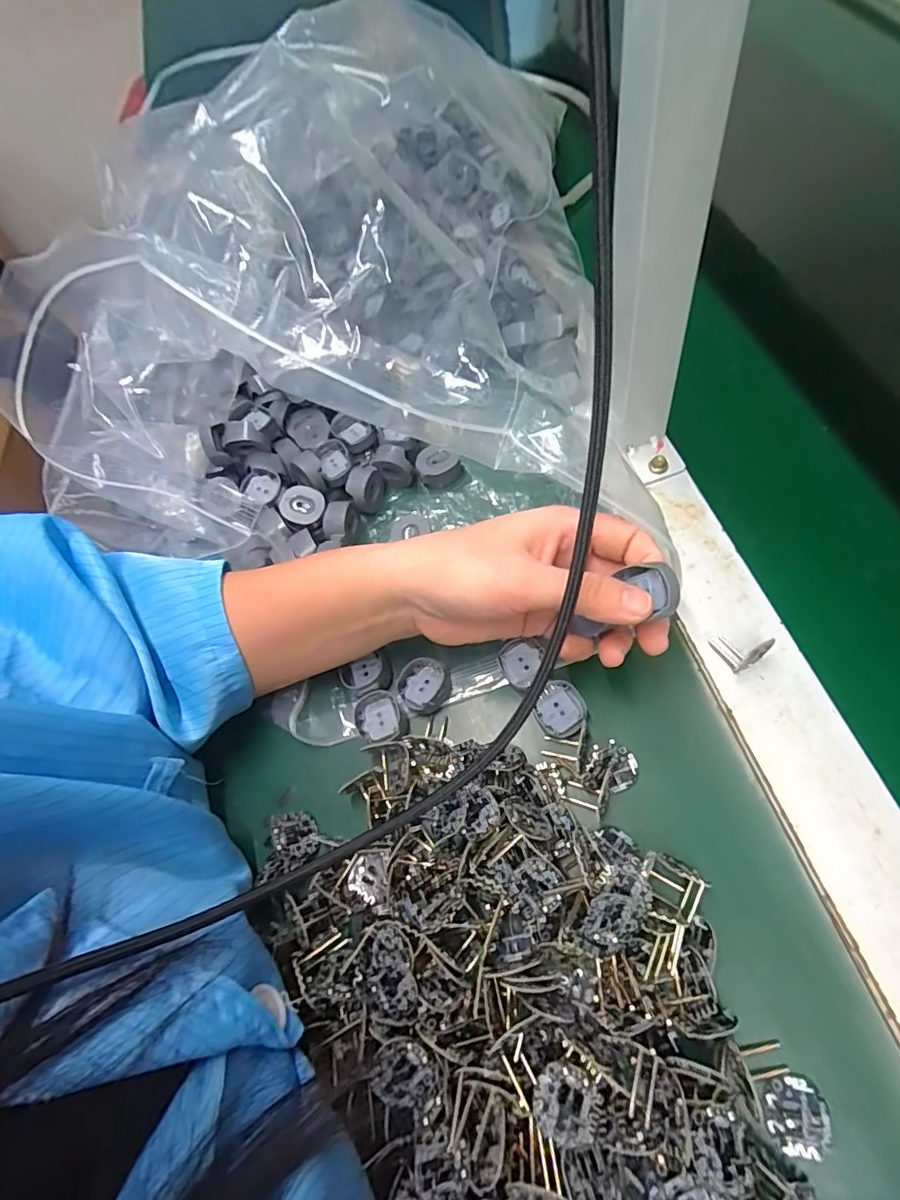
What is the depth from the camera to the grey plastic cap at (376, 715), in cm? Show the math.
Edges: (379, 690), (379, 745)
Physical size across the view ≈ 3.0 cm
Size in pixels = 745 - 690 = 55 px
Focal length ≈ 530 px
Distance from the camera = focal length · physical size / size in pixels = 530 · 3.0 / 55 = 28.9 cm
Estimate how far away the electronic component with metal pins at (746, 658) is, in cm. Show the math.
Edges: (708, 641), (776, 641)
Physical size across the view ≈ 3.5 cm
Size in pixels = 776 - 708 = 68 px
Distance from the camera = focal length · physical size / size in pixels = 530 · 3.5 / 68 = 27.3 cm
